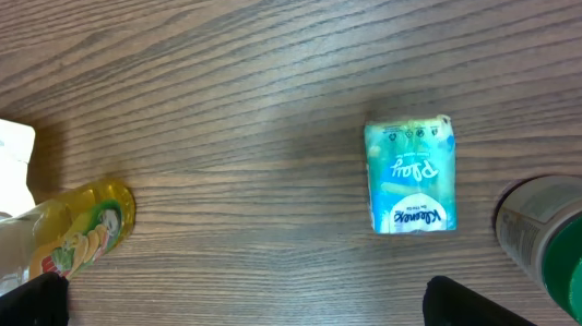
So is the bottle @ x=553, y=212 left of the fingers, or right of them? Right
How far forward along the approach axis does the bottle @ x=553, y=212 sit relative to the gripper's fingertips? 9.1 cm
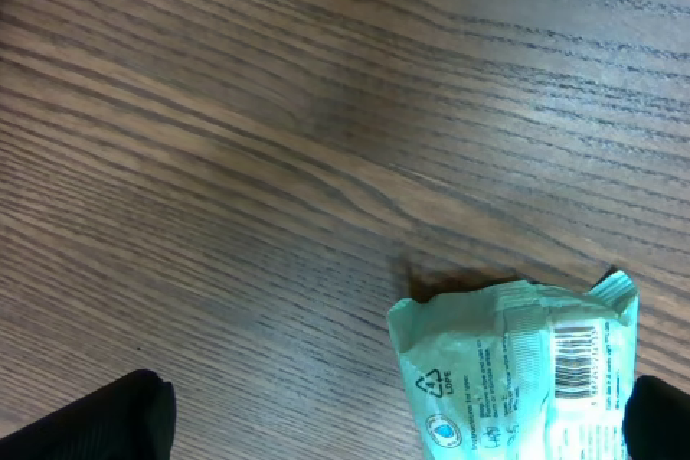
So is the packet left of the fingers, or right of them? Right
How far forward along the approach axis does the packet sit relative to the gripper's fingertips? 5.0 cm
